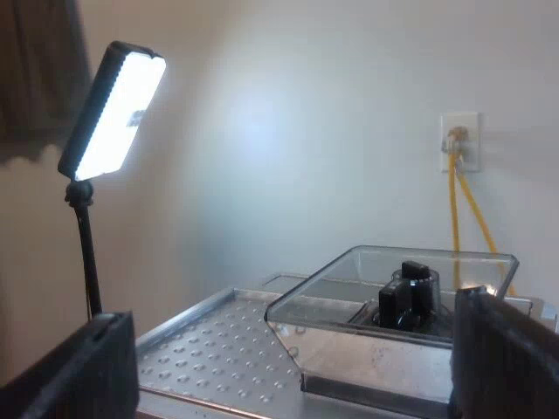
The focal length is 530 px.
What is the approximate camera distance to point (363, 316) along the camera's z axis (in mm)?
395

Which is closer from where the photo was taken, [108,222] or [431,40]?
[431,40]

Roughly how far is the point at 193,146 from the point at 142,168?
19.5 centimetres

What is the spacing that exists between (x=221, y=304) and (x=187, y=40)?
102.7 cm

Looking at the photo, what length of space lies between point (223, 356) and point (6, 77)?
168.5 cm

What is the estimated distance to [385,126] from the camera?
3.801 ft

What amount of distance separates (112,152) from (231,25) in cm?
42.3

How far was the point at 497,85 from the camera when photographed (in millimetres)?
1044

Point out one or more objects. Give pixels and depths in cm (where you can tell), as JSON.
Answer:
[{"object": "lit panel lamp", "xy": [113, 109], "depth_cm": 116.4}, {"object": "clear bean hopper", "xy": [394, 297]}, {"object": "outlet", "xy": [460, 140], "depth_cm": 108.9}]

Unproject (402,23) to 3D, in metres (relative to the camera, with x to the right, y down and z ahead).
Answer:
(0.237, -0.405, 1.110)

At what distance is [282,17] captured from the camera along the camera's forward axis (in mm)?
1238

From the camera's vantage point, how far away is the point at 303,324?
1.055 ft

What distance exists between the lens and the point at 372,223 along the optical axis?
120.6 cm

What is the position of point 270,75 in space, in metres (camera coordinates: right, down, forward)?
(-0.041, -0.344, 1.278)

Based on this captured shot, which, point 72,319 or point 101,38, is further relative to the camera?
point 72,319

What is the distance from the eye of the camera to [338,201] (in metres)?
1.24

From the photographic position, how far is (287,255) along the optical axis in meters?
1.33

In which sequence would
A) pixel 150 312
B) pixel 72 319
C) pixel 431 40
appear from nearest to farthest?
1. pixel 431 40
2. pixel 150 312
3. pixel 72 319
